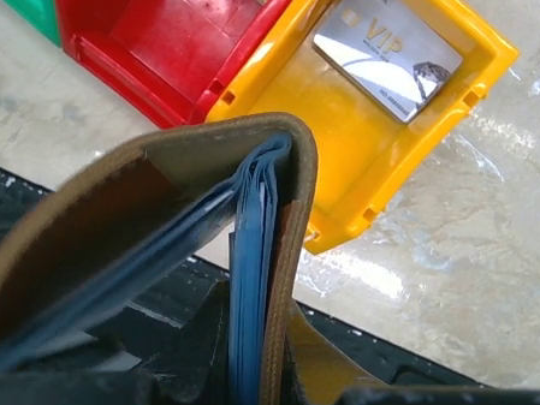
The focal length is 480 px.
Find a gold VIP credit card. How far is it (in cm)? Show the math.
Pixel: (385, 49)
Opposite edges: (337, 6), (434, 93)
Size in the image = sqrt((434 - 337)**2 + (93 - 6)**2) = 130 px
Real size ~ 8.6 cm
Distance from the camera = focal length * real size / size in the image = 480 * 8.6 / 130 = 31.8 cm
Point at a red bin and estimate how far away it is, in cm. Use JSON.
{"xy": [153, 19], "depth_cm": 35.3}
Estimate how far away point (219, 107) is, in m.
0.287
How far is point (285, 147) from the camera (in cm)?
8.3
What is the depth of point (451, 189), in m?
0.358
